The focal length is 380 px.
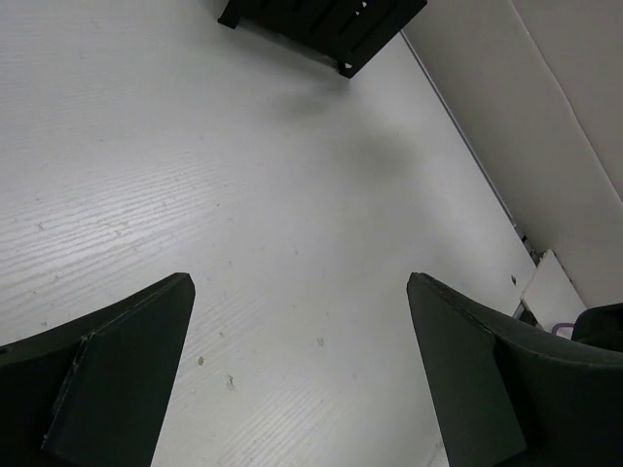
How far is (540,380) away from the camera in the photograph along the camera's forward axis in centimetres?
6.2

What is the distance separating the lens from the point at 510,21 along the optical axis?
0.60 m

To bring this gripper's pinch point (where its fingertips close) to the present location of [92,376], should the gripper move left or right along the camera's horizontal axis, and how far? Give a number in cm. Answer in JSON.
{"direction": "left", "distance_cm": 4.2}

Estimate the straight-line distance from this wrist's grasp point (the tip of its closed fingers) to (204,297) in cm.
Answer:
15.9

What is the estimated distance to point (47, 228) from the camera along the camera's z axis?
0.24 meters

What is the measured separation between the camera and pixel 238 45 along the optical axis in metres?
0.40

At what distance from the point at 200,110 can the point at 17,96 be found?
0.13 meters

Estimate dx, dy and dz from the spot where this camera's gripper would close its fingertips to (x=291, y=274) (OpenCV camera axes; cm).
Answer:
(-1.4, 1.6, 19.1)

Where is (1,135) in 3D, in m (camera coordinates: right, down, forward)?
(-0.202, -0.067, 0.243)

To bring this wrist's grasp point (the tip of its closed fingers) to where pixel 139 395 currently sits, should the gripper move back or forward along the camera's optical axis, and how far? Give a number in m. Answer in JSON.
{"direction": "back", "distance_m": 0.046}

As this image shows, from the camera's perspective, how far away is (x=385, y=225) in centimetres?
44.5

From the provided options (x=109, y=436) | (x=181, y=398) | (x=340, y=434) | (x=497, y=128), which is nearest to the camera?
(x=109, y=436)

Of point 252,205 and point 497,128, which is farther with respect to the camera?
point 497,128

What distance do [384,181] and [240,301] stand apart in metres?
0.25

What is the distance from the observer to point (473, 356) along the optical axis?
0.09 metres

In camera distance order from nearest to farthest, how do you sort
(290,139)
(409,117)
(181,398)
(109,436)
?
(109,436), (181,398), (290,139), (409,117)

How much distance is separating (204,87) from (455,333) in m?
0.34

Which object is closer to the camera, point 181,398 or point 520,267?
point 181,398

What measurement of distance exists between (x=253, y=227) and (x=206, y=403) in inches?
5.71

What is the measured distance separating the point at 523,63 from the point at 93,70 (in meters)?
0.62

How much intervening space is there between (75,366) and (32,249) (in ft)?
0.66

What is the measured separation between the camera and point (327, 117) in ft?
1.47

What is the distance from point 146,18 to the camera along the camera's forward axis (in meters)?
0.34

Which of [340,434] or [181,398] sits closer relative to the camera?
[181,398]

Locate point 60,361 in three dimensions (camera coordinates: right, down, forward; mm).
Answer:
(-48, 23, 72)

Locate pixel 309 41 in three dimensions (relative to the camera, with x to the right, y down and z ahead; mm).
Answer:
(-6, -228, 437)

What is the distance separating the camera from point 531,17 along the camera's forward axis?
57.8 cm
